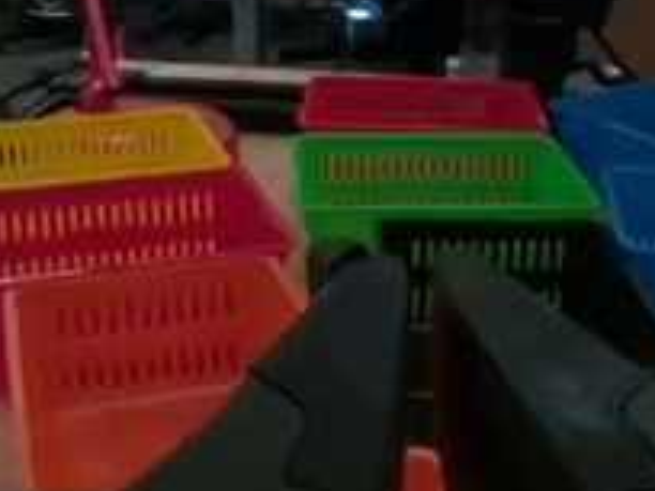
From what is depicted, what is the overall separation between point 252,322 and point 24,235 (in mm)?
169

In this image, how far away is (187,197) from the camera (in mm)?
585

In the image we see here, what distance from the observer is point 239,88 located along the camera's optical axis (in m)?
0.94

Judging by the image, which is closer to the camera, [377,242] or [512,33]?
[377,242]

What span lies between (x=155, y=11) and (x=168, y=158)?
2424 mm

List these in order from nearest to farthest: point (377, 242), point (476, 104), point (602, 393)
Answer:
point (602, 393) < point (377, 242) < point (476, 104)

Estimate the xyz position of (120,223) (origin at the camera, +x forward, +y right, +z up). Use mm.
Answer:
(577, -114, 13)

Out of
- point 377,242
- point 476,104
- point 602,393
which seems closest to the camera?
point 602,393

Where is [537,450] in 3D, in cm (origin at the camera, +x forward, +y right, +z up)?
(7.2, 1.4, -1.4)

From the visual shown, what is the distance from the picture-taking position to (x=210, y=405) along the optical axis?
45.9cm

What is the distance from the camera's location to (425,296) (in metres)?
0.51

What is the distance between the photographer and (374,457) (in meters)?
0.07

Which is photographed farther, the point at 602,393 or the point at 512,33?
the point at 512,33

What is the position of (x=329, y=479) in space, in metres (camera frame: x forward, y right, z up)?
(0.062, 0.000, -0.013)

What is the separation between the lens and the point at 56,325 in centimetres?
45.4

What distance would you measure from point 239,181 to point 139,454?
0.19m

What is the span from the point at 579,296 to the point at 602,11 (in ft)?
0.85

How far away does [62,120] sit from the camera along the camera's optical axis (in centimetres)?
65.2

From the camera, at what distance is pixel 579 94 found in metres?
0.76

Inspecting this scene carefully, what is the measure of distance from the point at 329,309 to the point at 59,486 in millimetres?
347

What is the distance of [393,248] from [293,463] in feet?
1.51

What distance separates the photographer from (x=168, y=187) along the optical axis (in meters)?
0.58
